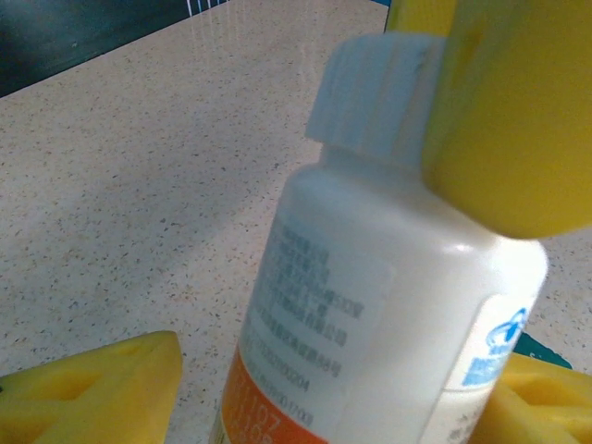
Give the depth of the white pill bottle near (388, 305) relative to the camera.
~1.6 in
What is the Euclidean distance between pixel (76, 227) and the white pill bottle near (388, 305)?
~11.6 in
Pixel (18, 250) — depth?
~10.2 in
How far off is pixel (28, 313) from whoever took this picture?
~9.1 in
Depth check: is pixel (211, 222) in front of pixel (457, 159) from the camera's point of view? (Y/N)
N
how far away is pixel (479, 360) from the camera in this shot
~1.7 in
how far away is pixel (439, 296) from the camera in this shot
~1.6 in
